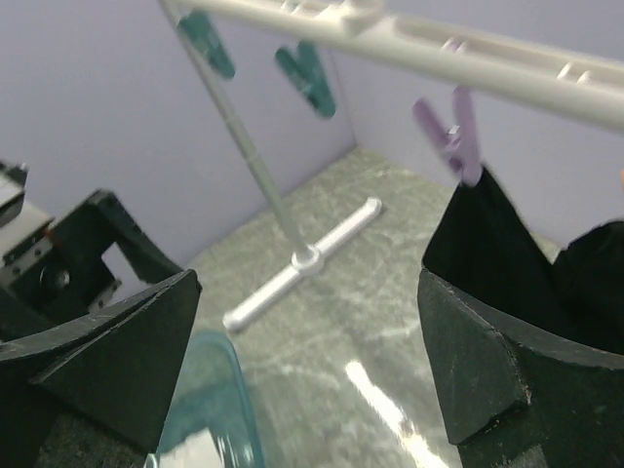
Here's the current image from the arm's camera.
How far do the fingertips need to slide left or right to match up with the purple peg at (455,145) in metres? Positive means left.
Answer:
-0.076
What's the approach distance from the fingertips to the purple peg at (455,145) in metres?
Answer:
0.082
